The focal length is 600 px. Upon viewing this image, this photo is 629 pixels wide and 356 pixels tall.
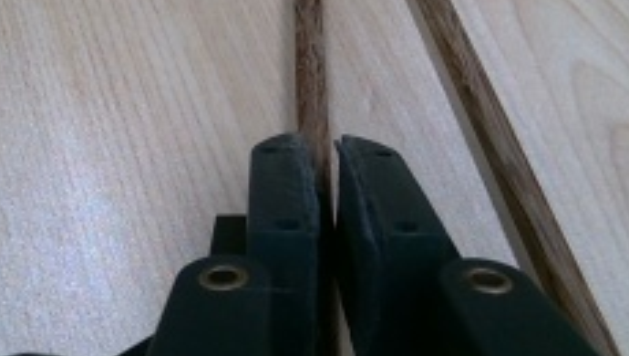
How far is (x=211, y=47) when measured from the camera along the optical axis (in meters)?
0.126

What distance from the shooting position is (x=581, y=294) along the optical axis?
0.113 meters

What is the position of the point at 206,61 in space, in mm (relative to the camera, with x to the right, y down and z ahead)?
(-23, -25, 125)

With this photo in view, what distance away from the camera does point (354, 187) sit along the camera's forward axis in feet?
0.285

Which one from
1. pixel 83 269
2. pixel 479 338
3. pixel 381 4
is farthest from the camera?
pixel 381 4

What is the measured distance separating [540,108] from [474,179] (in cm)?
2.2

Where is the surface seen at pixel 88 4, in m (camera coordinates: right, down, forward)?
(-0.050, -0.039, 0.129)

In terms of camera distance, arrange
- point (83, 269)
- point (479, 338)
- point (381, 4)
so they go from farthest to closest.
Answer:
point (381, 4)
point (83, 269)
point (479, 338)

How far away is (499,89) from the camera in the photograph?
0.126 m

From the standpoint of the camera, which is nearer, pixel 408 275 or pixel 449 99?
pixel 408 275

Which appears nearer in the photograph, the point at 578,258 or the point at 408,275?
the point at 408,275

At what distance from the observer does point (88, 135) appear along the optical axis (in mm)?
118

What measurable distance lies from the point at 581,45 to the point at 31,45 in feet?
0.390

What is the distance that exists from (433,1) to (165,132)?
0.066 m

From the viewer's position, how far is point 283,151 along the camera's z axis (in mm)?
94

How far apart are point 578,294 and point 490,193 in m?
0.024

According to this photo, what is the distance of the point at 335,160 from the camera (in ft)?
0.346

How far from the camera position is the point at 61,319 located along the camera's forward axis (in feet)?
0.346

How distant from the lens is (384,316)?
7.7cm

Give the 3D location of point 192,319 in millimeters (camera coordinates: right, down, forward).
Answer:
(-13, 15, 63)

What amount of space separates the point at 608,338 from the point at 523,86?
0.051 metres

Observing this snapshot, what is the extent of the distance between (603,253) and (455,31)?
0.054 metres

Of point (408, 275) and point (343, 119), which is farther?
point (343, 119)
